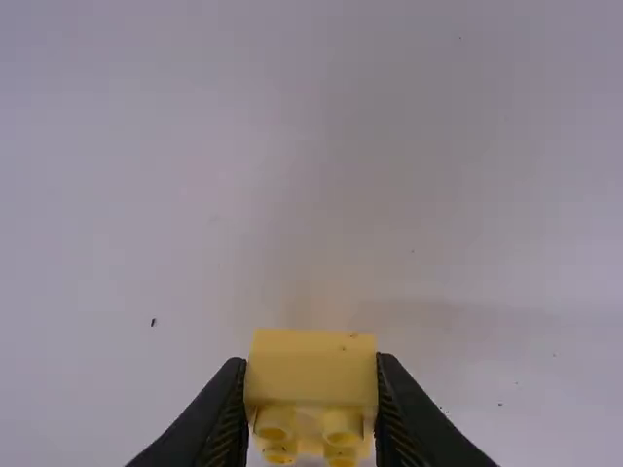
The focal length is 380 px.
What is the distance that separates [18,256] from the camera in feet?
0.440

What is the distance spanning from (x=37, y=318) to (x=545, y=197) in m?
0.181

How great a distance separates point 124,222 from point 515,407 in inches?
6.06

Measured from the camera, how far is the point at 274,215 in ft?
0.408

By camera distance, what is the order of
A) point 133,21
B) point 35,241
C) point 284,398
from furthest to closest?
point 35,241
point 133,21
point 284,398

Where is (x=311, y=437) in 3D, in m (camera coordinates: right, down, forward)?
(0.000, 0.048, 0.091)

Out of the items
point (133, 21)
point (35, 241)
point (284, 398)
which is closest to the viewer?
point (284, 398)

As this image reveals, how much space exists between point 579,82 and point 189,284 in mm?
136

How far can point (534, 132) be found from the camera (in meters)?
0.112

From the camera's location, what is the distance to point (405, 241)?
12.4 centimetres

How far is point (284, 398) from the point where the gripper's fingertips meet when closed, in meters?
0.012

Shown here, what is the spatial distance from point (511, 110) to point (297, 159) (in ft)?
0.213

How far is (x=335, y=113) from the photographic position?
0.375 feet

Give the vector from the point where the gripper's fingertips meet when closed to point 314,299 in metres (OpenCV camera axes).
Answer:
(0.000, -0.014, 0.037)

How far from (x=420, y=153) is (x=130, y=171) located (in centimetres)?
9.2

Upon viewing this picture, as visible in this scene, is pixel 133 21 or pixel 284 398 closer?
pixel 284 398

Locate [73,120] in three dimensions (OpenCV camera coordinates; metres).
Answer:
(-0.076, -0.037, 0.120)

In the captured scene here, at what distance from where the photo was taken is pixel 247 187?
0.122m

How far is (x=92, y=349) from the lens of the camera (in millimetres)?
143

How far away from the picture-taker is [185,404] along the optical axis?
0.147 m

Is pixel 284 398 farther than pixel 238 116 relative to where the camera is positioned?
No

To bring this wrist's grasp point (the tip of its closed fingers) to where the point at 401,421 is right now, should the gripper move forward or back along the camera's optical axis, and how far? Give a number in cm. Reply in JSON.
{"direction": "back", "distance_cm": 2.8}

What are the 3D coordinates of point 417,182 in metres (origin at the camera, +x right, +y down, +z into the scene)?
(0.032, -0.017, 0.119)

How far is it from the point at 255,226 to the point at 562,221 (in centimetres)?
9.7

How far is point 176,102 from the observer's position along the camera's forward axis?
0.382 ft

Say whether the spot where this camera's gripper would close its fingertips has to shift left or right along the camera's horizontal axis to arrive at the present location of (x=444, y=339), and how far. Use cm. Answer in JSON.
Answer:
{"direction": "right", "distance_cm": 4.5}
